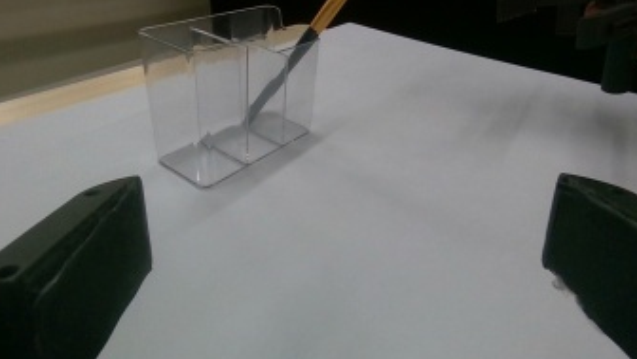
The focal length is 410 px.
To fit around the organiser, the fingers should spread 13.2 centimetres.
